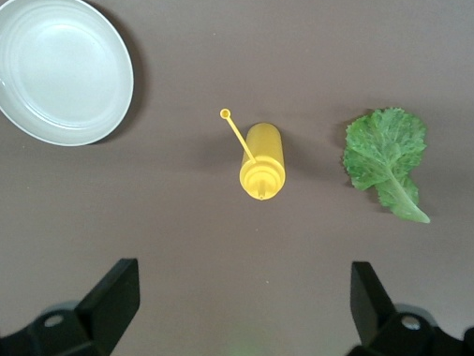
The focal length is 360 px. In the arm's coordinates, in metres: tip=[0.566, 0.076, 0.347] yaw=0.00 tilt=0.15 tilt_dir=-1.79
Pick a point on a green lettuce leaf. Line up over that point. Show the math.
Green lettuce leaf: pixel (385, 140)
Going straight down, the gripper lands at: (270, 113)
Offset right in the image ~ 0.155 m
Offset up in the image ~ -0.033 m
Image right, in the arm's axes = (cos(yaw), sin(yaw)) = (cos(0.00), sin(0.00)) = (1.000, 0.000)
Image up, in the arm's axes = (-sin(yaw), cos(yaw)) = (0.000, 1.000)
Move = offset right * image right + offset up * image up = 0.155 * (1.000, 0.000) + (-0.033) * (0.000, 1.000) = (0.155, -0.033) m
Goal = tip + move = (0.566, 0.076) + (0.155, -0.033) = (0.721, 0.043) m
Distance to move = sqrt(0.155**2 + (-0.033)**2) = 0.158 m
Lined up before moving (within 0.02 m)? 0.158 >= 0.02, so no
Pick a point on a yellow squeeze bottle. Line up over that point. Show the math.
Yellow squeeze bottle: pixel (262, 166)
Going straight down, the gripper lands at: (270, 113)
Offset right in the image ~ -0.004 m
Offset up in the image ~ -0.024 m
Image right, in the arm's axes = (cos(yaw), sin(yaw)) = (cos(0.00), sin(0.00)) = (1.000, 0.000)
Image up, in the arm's axes = (-sin(yaw), cos(yaw)) = (0.000, 1.000)
Move = offset right * image right + offset up * image up = -0.004 * (1.000, 0.000) + (-0.024) * (0.000, 1.000) = (-0.004, -0.024) m
Goal = tip + move = (0.566, 0.076) + (-0.004, -0.024) = (0.562, 0.052) m
Distance to move = sqrt((-0.004)**2 + (-0.024)**2) = 0.024 m
Lined up before moving (within 0.02 m)? 0.024 >= 0.02, so no
